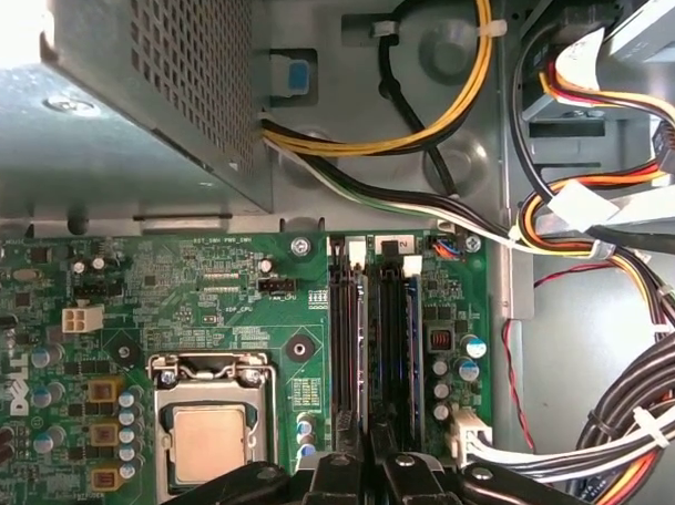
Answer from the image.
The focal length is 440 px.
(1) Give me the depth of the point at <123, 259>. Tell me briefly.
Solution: 7.4 inches from the camera.
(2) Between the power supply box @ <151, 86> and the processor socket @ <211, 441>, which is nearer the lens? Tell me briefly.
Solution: The closer one is the power supply box.
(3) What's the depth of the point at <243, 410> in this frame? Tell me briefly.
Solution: Its depth is about 7.1 inches.
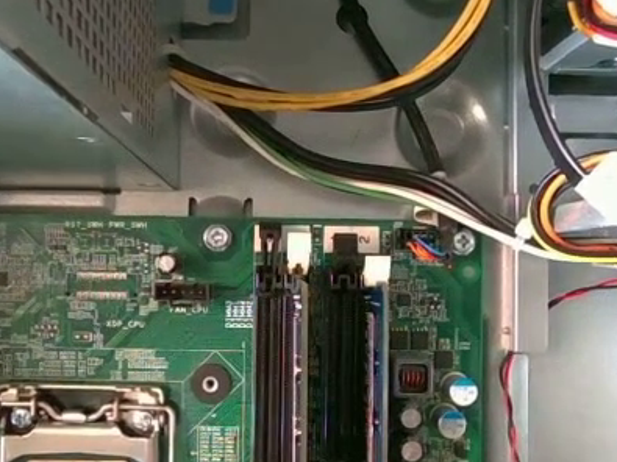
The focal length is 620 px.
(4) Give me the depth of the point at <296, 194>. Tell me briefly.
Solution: 7.5 inches from the camera.
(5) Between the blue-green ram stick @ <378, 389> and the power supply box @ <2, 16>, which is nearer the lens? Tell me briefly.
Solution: The closer one is the power supply box.
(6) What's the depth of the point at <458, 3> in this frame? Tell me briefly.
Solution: Its depth is about 8.0 inches.
